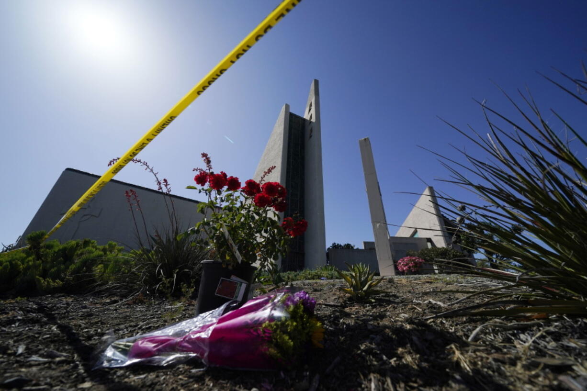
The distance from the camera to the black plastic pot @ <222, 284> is 40 inches.
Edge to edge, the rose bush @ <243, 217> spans 19 inches.
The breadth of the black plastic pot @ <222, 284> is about 10 inches.
